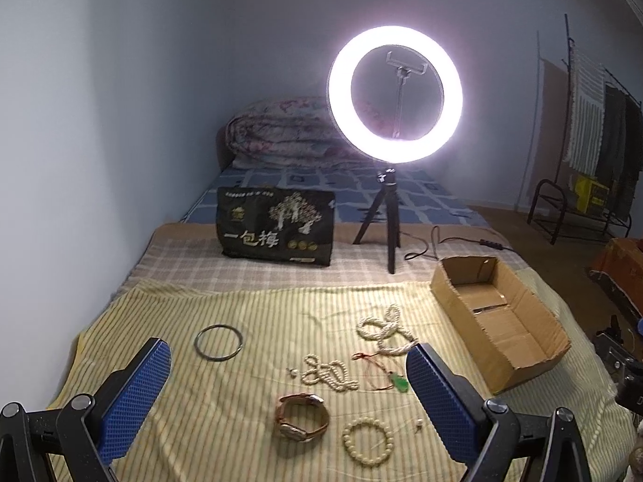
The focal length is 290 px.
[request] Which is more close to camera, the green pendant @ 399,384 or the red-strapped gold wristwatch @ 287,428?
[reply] red-strapped gold wristwatch
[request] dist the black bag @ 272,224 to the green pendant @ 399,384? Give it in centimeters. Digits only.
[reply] 36.6
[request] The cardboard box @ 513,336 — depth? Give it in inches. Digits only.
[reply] 14.4
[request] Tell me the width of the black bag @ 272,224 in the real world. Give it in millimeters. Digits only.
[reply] 141
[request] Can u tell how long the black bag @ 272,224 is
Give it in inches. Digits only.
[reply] 9.2
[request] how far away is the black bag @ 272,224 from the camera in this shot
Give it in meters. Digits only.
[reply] 0.553
